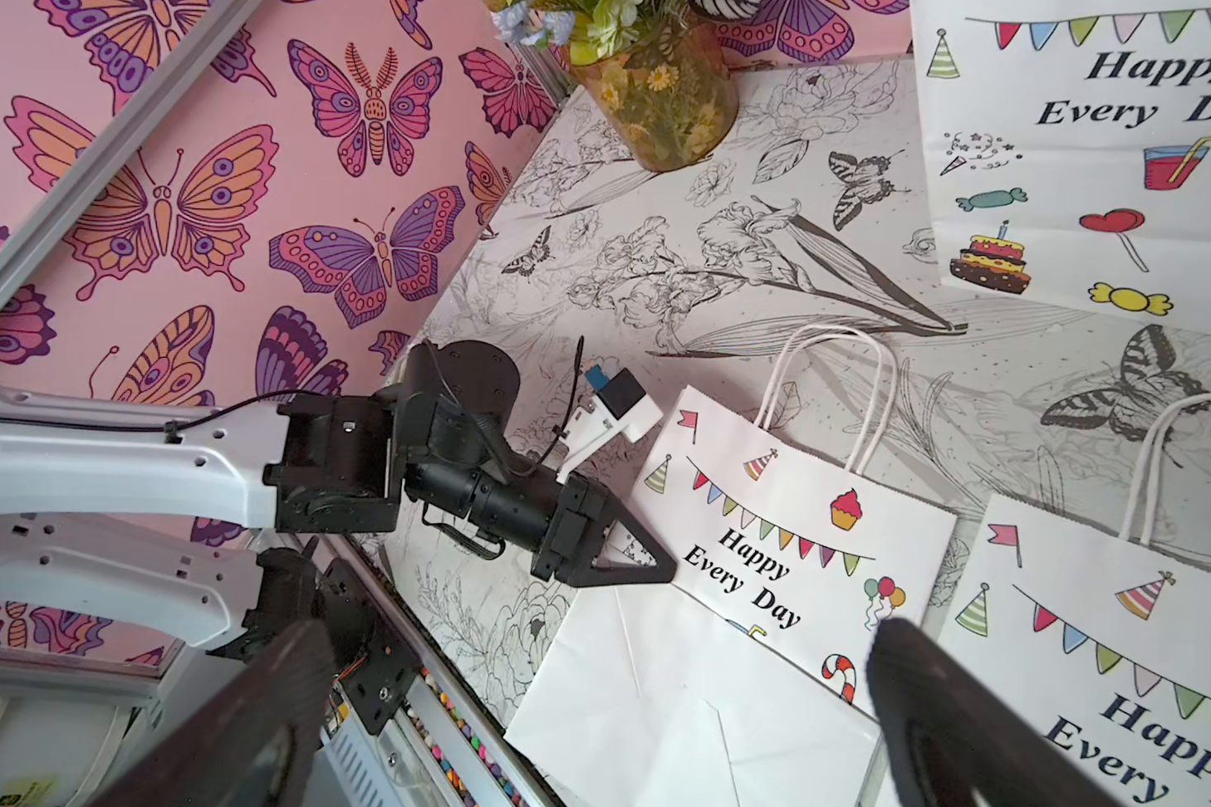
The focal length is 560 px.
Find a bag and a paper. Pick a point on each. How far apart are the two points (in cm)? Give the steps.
Bag: at (806, 551), depth ≈ 40.1 cm
Paper: at (1160, 43), depth ≈ 24.4 cm
Gap in the image plane ≈ 28.0 cm
Depth gap = 40.1 - 24.4 = 15.7 cm
Total distance = √(gap in the image plane² + depth gap²) = √(28.0² + 15.7²) = 32.1 cm
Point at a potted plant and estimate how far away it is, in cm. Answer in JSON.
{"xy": [645, 57], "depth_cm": 58.3}
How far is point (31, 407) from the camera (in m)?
0.292
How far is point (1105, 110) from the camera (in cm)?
27.7
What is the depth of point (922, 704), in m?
0.082
